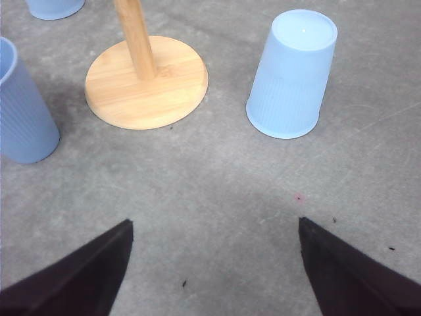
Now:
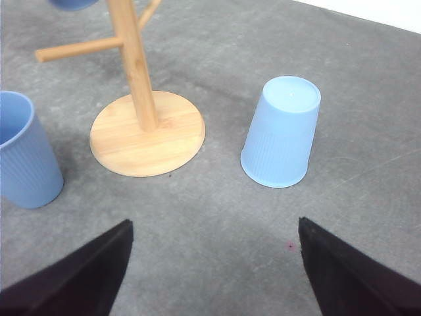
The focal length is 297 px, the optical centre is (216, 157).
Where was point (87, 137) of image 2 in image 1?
[82, 88]
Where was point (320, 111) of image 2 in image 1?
[334, 55]
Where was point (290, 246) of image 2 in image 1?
[298, 198]
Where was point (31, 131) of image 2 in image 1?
[16, 79]
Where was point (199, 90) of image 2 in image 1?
[201, 35]
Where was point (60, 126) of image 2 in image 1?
[53, 77]
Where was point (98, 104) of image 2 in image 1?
[91, 52]
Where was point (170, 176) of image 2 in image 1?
[171, 128]
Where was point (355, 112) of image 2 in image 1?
[372, 55]
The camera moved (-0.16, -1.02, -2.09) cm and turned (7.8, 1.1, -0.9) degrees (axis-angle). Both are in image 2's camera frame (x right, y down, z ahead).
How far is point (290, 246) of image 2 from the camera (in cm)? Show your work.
In image 1: (298, 198)
Lens distortion: small
Without the rotation = (298, 198) rotated by (-7.8, -1.1, 0.9) degrees = (293, 241)
Shift in y = 241 − 246 = -5 px, too small to triangulate
Depth ≈ 30.8 cm
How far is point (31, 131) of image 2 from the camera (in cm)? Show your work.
In image 1: (16, 79)
Lens distortion: small
Without the rotation = (16, 79) rotated by (-7.8, -1.1, 0.9) degrees = (14, 117)
Shift in x = 14 − 31 = -17 px
Pixels from centre = 14 − 216 = -202 px
Depth = (focal length × move right − pixels from centre × move ahead) / shift = (297 × (-0.16) − (-202) × (-2.09)) / (-17) = (-47.52 − 422.18) / (-17) = -469.7 / (-17) = 27.6 cm
